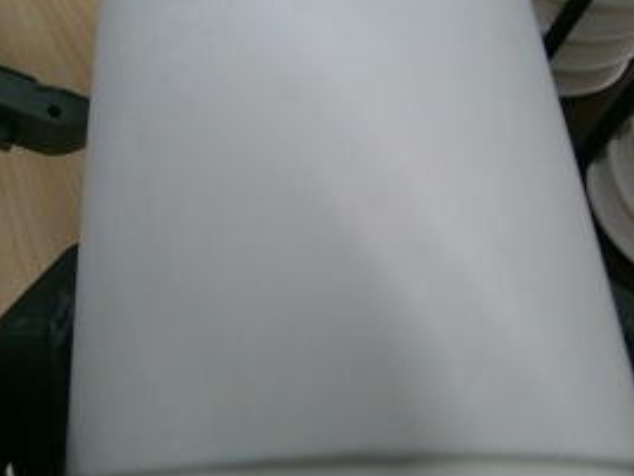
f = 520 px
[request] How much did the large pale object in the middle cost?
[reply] Can't tell from the photo.
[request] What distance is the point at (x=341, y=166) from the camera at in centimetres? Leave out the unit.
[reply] 6.3
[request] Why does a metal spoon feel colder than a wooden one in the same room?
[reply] Metal conducts heat away from your hand faster than wood does.
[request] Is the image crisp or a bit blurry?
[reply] A bit blurry.
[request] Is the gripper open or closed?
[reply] It looks open.
